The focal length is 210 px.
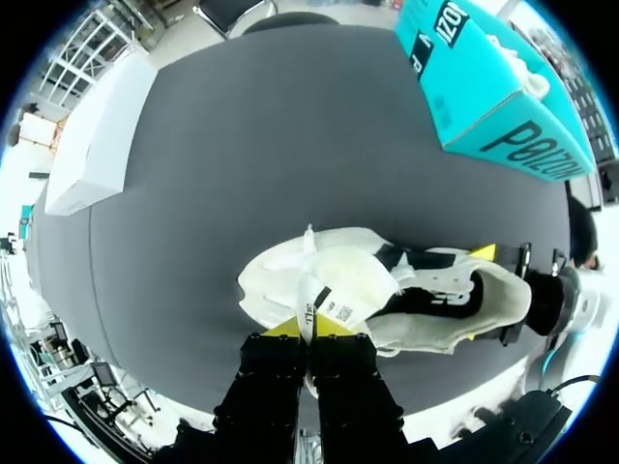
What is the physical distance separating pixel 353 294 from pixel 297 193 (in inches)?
5.34

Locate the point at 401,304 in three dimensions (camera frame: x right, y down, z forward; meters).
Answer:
(0.093, 0.069, 0.185)

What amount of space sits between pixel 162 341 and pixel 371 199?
1.235 feet

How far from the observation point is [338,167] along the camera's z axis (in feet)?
0.722

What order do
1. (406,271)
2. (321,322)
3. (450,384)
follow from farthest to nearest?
(450,384)
(406,271)
(321,322)

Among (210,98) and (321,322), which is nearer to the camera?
(321,322)

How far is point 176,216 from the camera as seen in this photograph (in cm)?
23.1

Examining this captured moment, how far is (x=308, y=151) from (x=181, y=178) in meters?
0.174

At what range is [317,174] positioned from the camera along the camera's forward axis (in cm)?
22.1

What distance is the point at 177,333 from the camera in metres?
0.233

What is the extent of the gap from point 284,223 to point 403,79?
0.909 feet

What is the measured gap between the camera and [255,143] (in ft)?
0.737

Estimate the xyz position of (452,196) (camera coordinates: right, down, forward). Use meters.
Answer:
(0.182, -0.052, 0.213)

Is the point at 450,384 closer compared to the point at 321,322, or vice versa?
the point at 321,322

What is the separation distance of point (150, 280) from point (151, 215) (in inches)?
3.89

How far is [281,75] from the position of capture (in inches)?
8.80

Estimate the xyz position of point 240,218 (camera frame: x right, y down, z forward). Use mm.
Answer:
(-81, -21, 226)

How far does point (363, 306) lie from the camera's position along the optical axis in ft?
0.405

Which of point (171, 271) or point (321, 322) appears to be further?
point (171, 271)

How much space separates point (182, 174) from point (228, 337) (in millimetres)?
227

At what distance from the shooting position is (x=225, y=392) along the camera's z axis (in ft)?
0.753

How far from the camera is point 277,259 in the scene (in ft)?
0.575

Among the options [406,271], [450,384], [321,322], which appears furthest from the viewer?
[450,384]
